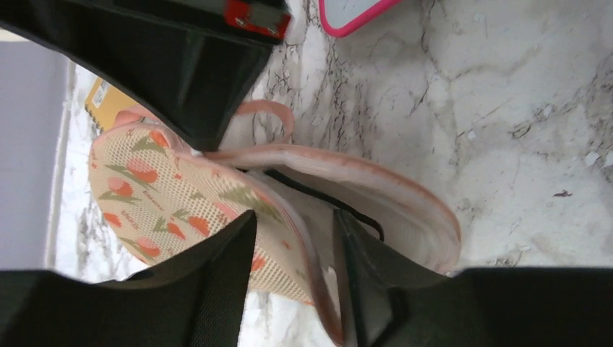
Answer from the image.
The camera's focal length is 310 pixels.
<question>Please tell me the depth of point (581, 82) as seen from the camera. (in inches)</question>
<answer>Point (581, 82) sits about 7.5 in away.</answer>
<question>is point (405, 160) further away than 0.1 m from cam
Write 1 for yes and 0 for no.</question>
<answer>1</answer>
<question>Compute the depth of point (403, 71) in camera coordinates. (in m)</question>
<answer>It's about 0.242 m away.</answer>
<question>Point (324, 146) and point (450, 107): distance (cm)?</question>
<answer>Close to 10.4 cm.</answer>
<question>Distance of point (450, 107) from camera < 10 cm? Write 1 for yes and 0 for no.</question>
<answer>0</answer>
